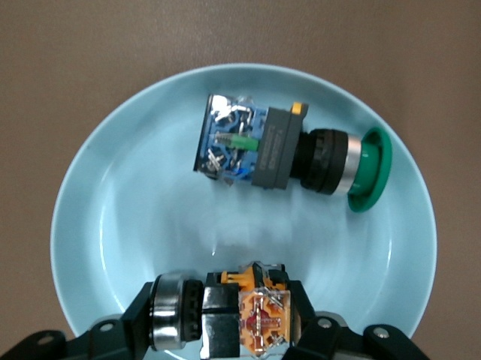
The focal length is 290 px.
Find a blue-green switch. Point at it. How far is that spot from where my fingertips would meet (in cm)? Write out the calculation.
Where the fingertips would meet: pixel (224, 293), depth ≈ 16.4 cm
Blue-green switch: pixel (286, 150), depth ≈ 11.8 cm
Forward = object depth - fingertip depth = 11.8 - 16.4 = -4.6 cm
Right of the fingertips ≈ 2.8 cm
Down from the fingertips ≈ -7.6 cm
Total distance = √(forward² + right² + down²) = √((-4.6)² + 2.8² + (-7.6)²) = 9.3 cm
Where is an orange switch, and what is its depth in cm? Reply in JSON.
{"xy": [259, 319], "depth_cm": 13.1}
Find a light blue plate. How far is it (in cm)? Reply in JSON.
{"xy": [113, 225], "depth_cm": 15.5}
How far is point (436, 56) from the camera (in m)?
0.141
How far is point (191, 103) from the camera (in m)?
0.140
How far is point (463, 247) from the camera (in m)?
0.157
